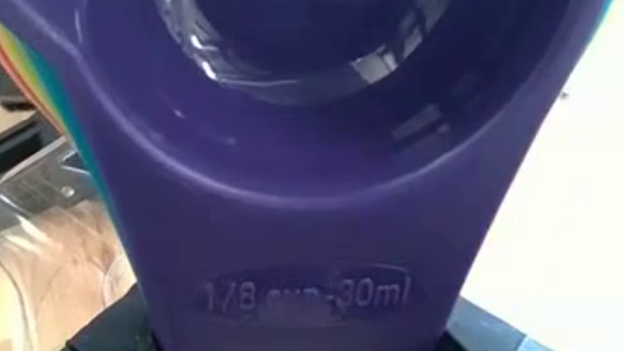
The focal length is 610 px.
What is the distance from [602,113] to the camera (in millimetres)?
377

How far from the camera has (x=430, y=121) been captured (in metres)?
0.068

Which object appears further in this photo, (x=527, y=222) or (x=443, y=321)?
(x=527, y=222)

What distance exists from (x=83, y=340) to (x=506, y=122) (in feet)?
0.176

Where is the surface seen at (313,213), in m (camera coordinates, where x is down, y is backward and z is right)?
(0.004, -0.066, 0.000)

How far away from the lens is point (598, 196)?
35.4cm

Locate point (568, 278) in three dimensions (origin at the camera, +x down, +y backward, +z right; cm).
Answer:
(5.4, -33.5, 13.0)

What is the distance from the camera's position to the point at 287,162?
6.8 centimetres

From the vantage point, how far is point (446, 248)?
7.2 centimetres

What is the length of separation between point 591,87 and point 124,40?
1.235 feet

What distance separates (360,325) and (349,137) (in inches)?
0.96

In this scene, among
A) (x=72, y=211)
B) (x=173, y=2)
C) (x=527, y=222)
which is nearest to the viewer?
(x=173, y=2)

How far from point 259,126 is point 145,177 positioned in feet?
0.049

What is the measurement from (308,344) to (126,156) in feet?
0.117

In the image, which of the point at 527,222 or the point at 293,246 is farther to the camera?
the point at 527,222

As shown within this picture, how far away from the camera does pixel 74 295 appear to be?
0.388 meters

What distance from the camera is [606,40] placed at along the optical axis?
40.1 cm

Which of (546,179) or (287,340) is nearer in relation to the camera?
(287,340)

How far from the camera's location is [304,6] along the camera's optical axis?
0.067m

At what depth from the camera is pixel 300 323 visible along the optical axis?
0.077 metres

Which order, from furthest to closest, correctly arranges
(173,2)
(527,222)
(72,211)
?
(72,211) → (527,222) → (173,2)

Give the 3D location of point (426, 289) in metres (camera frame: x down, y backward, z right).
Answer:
(0.014, -0.076, 0.013)

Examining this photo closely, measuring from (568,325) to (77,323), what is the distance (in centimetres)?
28.6
